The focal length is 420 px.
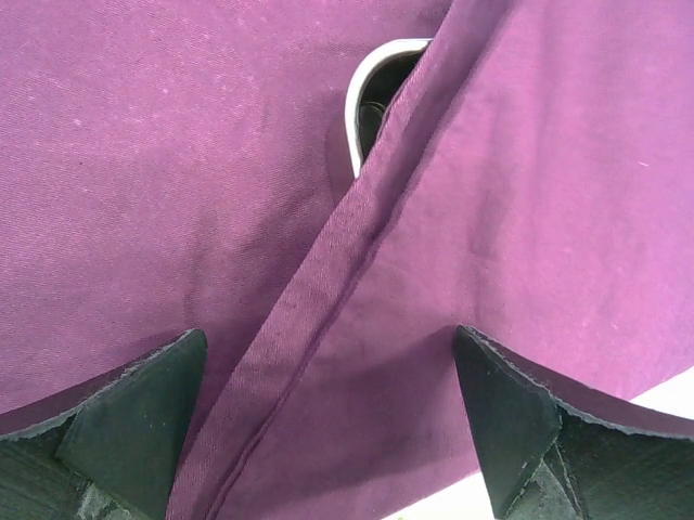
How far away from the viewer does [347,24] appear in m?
0.185

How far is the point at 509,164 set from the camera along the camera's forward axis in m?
0.161

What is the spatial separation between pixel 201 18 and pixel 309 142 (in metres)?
0.062

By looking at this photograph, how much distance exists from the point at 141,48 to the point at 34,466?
147 mm

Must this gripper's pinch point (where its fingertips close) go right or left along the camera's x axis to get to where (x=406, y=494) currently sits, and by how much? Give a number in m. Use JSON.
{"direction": "right", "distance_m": 0.027}

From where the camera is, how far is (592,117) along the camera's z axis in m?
0.180

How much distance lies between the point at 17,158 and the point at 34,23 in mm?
47

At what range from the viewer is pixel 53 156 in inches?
5.78

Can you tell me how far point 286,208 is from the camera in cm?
17.7

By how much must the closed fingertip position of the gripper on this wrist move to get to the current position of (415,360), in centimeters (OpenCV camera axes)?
(3.0, 0.9, -0.1)

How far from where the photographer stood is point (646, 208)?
0.192 metres

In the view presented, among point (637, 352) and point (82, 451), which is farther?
point (637, 352)

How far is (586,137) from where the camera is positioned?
179 mm

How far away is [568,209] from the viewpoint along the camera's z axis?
175 millimetres

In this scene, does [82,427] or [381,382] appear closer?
[82,427]

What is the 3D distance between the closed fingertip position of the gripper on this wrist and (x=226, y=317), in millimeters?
48

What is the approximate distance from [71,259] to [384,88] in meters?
0.131

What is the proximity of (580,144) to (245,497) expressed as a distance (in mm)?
186

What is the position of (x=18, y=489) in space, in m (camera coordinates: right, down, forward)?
(-0.051, 0.034, 0.063)

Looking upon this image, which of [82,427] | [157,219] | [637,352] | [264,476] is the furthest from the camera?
[637,352]

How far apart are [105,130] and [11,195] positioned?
38 mm

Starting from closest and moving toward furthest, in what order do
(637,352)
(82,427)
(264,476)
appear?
(82,427), (264,476), (637,352)

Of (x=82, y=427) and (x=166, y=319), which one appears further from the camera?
(x=166, y=319)

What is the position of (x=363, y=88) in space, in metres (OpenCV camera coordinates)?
(0.003, -0.061, 0.147)

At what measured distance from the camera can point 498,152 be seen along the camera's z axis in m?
0.158

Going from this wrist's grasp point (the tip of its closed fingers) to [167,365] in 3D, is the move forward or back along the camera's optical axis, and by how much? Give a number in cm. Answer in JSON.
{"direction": "back", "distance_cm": 3.3}

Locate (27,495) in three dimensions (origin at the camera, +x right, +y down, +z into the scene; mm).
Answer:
(-51, 36, 65)
